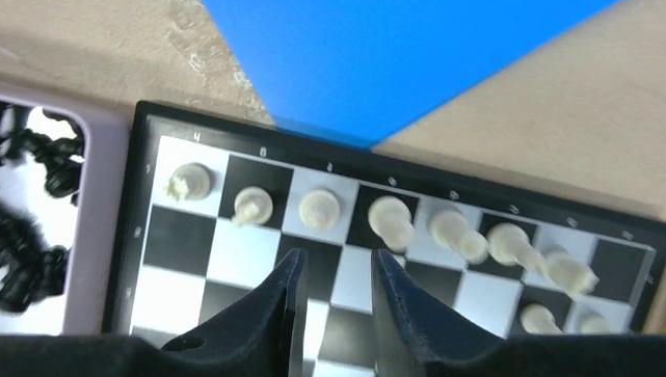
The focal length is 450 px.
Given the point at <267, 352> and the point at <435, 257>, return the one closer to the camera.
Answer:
the point at <267, 352>
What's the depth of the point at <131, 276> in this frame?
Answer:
22.2 cm
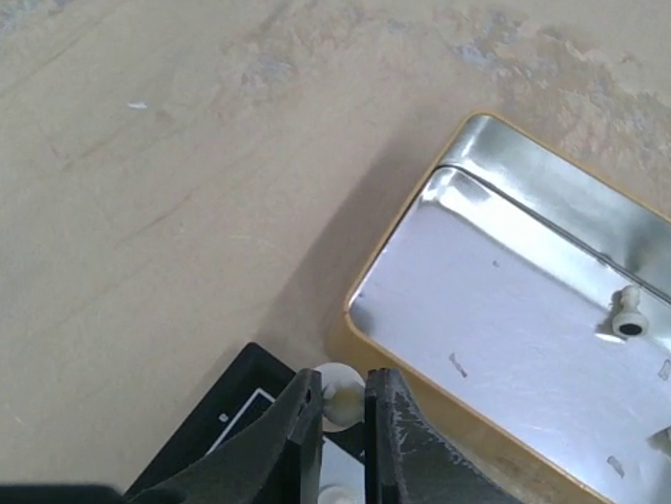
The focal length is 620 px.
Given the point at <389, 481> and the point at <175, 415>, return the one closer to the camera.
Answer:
the point at <389, 481>
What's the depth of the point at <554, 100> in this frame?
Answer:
32.5 cm
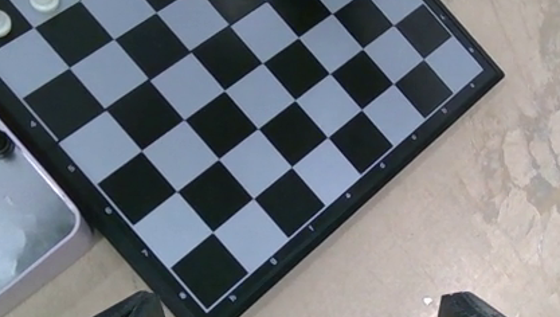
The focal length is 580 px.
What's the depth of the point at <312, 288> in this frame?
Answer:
35.6 cm
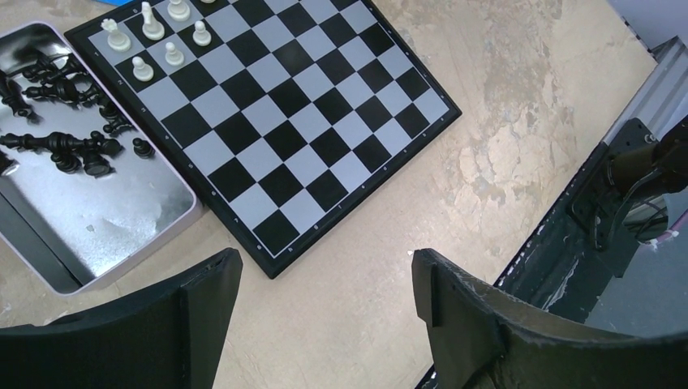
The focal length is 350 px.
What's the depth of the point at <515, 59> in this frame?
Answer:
46.5 cm
